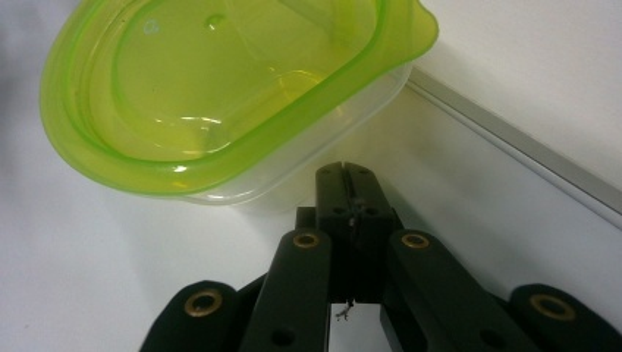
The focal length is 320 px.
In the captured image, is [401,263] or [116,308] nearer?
[401,263]

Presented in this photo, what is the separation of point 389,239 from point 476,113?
69mm

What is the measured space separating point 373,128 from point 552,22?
76 millimetres

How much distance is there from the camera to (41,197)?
0.515ft

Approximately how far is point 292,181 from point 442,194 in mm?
53

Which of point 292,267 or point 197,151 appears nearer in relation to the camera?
point 292,267

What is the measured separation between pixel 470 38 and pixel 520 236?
0.251 ft

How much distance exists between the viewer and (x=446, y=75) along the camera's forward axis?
0.119 metres

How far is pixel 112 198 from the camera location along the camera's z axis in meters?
0.145

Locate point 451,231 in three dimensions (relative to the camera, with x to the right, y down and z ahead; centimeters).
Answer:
(4.7, 1.9, 10.7)

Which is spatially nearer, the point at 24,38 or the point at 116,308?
the point at 116,308

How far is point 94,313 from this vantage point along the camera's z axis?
12.3 centimetres

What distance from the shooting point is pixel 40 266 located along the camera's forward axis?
0.138 m

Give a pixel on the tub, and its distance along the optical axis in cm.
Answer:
(220, 94), 15.3 cm

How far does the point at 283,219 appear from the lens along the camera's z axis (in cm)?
12.2

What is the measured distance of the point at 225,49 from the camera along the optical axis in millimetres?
166

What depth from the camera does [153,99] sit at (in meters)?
0.165

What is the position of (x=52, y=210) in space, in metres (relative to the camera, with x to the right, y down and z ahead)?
(-0.124, 0.017, 0.152)
